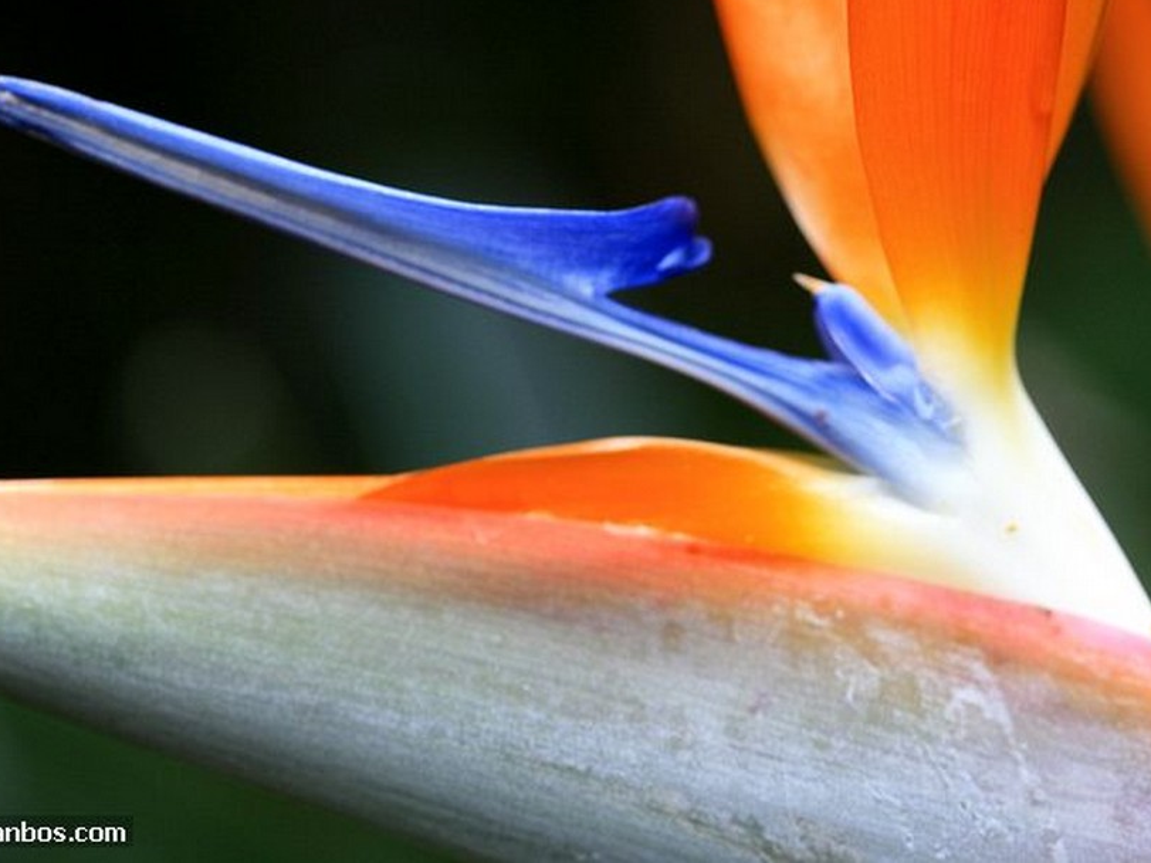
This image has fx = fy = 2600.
**Depth of the orange petal seen at (647, 491) from the viewer?
A: 112 millimeters B: 207 millimeters**
B: 207 millimeters

**Depth of the curved blue sheath from the viewer?
A: 204 millimeters B: 100 millimeters**
A: 204 millimeters

